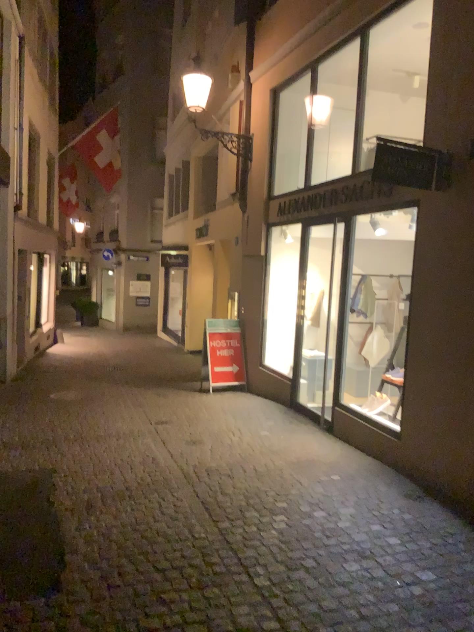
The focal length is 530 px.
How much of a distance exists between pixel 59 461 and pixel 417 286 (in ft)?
11.5

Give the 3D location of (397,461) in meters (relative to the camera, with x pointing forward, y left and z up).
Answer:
(4.84, -1.48, -1.40)

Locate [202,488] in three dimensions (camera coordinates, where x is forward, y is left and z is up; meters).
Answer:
(4.29, 0.27, -1.46)

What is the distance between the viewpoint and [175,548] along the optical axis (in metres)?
3.25

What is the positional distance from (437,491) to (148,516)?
2.31m

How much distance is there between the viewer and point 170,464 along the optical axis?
4.86m

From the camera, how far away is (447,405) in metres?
4.30

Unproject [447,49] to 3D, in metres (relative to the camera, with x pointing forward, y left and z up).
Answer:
(4.29, -1.71, 2.11)

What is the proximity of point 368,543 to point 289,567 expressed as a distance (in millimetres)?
631

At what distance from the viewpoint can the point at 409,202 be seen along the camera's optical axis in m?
4.77

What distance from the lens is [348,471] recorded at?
481cm

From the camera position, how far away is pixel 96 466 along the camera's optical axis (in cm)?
466

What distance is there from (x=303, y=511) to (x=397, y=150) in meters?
2.90

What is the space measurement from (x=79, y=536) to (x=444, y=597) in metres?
2.18

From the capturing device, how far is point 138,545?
327cm

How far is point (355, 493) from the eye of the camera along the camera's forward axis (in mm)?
4258

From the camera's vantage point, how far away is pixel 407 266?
15.6ft
